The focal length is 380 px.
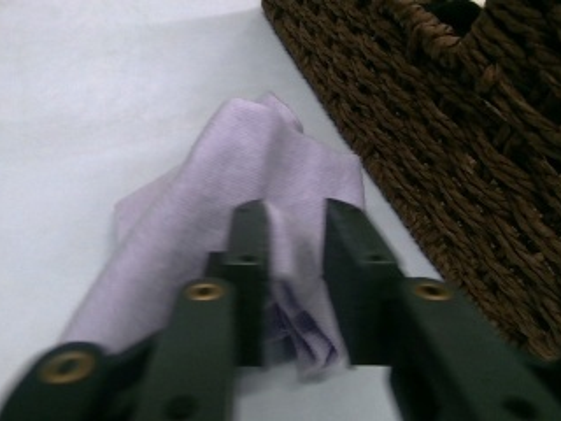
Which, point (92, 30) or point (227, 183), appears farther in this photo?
point (92, 30)

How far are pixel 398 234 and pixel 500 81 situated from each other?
0.075m

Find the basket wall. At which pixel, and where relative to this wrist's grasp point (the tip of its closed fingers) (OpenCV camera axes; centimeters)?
(479, 132), offset (6.1, -3.2, 1.1)

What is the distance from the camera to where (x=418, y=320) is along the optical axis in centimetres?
6.5

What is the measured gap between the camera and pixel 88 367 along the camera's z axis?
0.054 m

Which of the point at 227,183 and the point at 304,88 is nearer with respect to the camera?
the point at 227,183

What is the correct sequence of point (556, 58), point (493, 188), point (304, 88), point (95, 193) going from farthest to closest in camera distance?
1. point (304, 88)
2. point (95, 193)
3. point (493, 188)
4. point (556, 58)

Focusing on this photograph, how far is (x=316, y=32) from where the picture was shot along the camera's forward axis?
0.651 feet

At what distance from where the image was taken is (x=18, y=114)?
0.611 ft

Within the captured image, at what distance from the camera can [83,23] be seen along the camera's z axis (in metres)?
0.235

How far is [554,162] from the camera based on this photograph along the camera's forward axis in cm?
10.6

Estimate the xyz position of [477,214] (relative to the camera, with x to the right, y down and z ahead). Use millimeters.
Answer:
(67, 1, 134)

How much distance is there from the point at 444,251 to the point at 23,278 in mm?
164

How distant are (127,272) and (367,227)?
0.064 m

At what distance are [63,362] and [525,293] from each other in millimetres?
131

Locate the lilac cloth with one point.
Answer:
(234,165)

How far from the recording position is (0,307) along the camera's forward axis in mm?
133

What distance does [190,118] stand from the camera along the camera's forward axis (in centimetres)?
19.7

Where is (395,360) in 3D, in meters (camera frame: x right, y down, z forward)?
(0.022, 0.029, 0.074)
